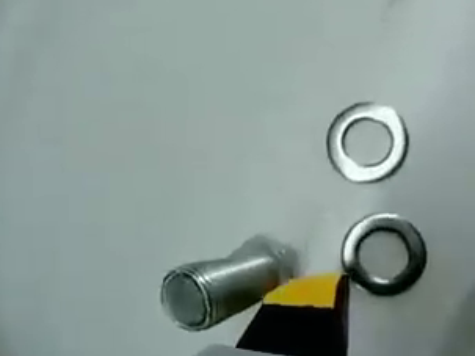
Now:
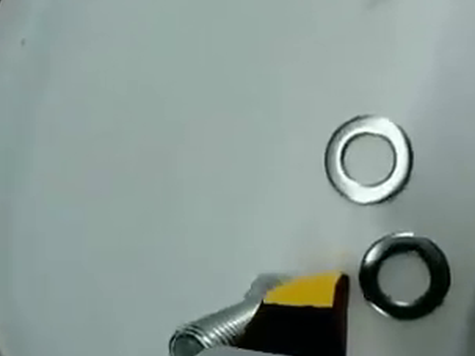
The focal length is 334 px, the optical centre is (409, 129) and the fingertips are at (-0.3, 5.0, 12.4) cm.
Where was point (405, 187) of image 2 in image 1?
[397, 171]
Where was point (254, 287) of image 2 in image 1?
[245, 245]
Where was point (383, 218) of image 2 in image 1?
[372, 197]
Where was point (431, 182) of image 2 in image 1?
[424, 172]
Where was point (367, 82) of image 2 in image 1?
[376, 73]
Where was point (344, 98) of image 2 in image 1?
[352, 84]
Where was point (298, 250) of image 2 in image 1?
[291, 221]
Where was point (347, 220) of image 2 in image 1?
[339, 195]
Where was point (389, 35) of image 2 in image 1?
[402, 35]
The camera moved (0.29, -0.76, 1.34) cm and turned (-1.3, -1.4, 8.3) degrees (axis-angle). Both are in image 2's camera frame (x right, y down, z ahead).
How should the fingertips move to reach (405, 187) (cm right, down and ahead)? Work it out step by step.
Match in image 1: (397, 171)
Lens distortion: small
With the camera's turn undone = (397, 171) rotated by (1.3, 1.4, -8.3) degrees = (411, 164)
Disparity in y = 164 - 187 = -23 px
Pixels from centre = 164 - 129 = 35 px
Depth = (focal length * move down - pixels from centre * move ahead) / disparity = (334 * (-0.76) - 35 * 1.34) / (-23) = (-253.84 - 46.9) / (-23) = -300.74 / (-23) = 13.1 cm
Right of the camera = (x - centre x) * depth / focal length = (405 - 409) * 13.1 / 334 = -0.2 cm
Down from the camera = (y - centre y) * depth / focal length = (187 - 129) * 13.1 / 334 = 2.3 cm
Offset = (right, down, depth) - fingertips = (-0.2, 2.3, 13.1) - (-0.3, 5.0, 12.4) = (0.1, -2.7, 0.7) cm
If I closed now, would that point be between the fingertips? no
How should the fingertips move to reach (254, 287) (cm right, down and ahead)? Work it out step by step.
Match in image 1: (245, 245)
Lens distortion: too large to triangulate
Depth ~ 11.6 cm
Right of the camera ~ -6.4 cm
Down from the camera ~ 6.6 cm
Offset = (right, down, depth) - fingertips = (-6.4, 6.6, 11.6) - (-0.3, 5.0, 12.4) = (-6.1, 1.6, -0.8) cm
If I closed now, would that point be between the fingertips? no
